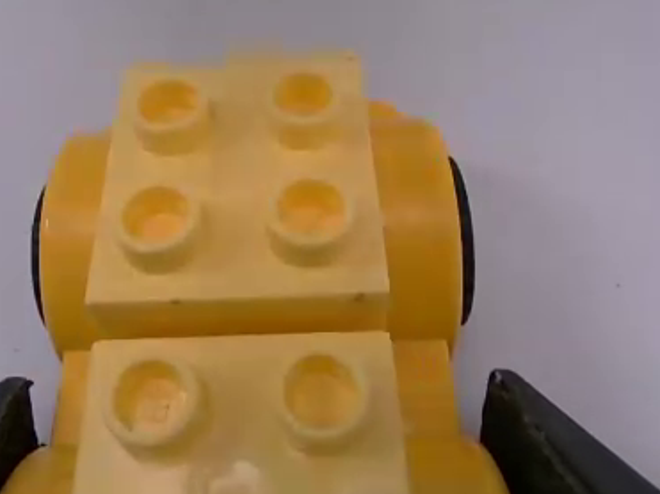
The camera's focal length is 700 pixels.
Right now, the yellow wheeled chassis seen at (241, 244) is 3.3 centimeters from the gripper tips.
